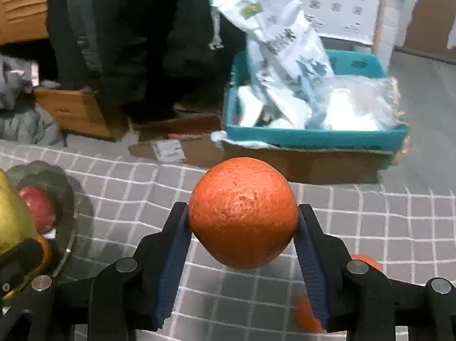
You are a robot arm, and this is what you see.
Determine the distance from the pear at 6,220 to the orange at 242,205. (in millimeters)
131

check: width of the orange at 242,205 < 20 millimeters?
no

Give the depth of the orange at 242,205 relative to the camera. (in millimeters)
100

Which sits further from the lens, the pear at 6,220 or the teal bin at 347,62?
teal bin

